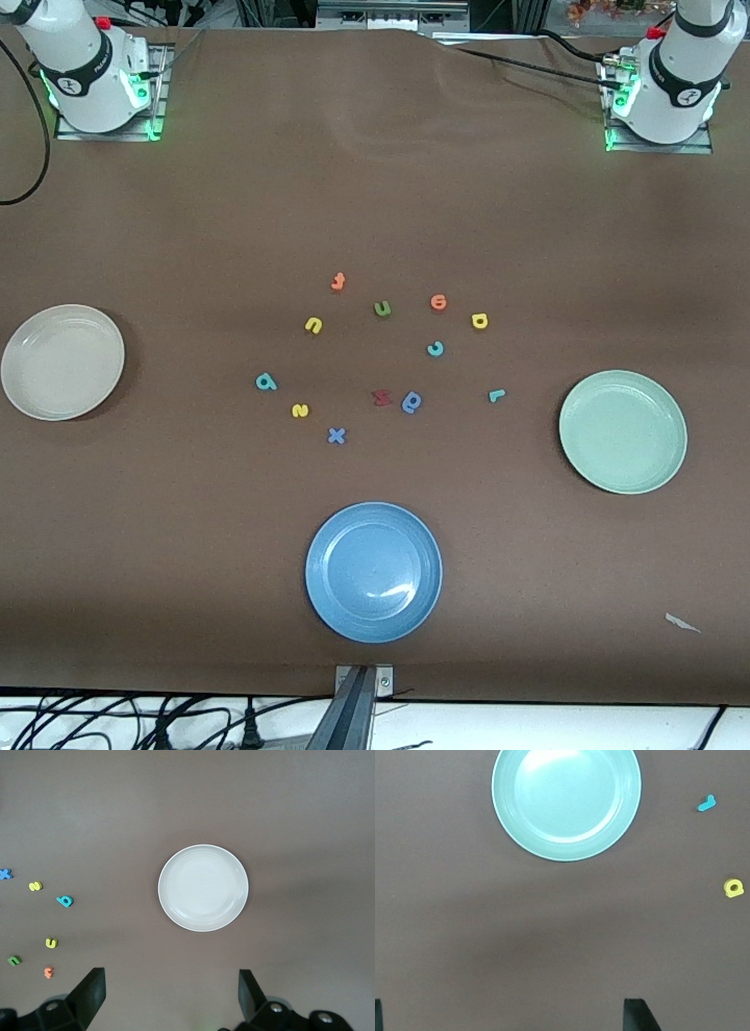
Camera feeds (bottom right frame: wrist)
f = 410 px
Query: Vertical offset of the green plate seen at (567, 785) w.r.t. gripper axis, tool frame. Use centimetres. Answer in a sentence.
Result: In the gripper's frame, the green plate seen at (567, 785) sits relative to its pointing line, up or down, at 12.0cm up.
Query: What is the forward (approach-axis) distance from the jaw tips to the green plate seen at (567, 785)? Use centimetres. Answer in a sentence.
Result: Along the tool axis, the green plate seen at (567, 785) sits beyond the tool tip by 40.3cm.
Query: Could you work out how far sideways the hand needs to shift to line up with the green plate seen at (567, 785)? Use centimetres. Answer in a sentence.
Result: Centering the tool tip on the green plate seen at (567, 785) calls for a sideways translation of 6.0cm to the right.
